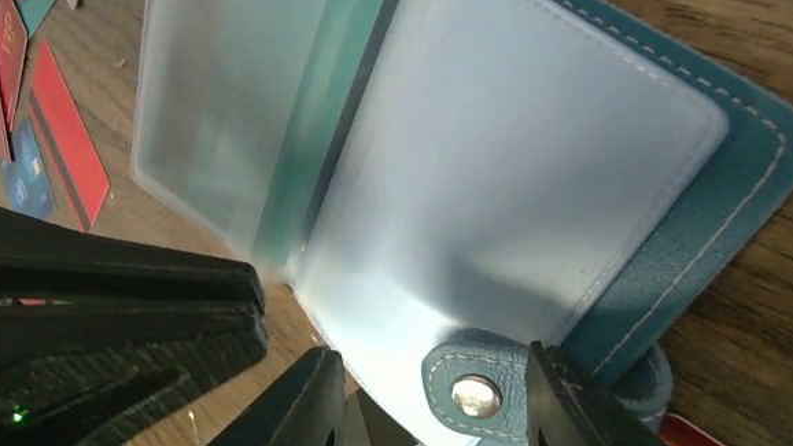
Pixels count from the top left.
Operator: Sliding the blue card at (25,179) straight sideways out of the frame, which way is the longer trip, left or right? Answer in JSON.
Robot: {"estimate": "right"}
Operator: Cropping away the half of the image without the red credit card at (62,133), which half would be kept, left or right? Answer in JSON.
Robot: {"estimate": "left"}
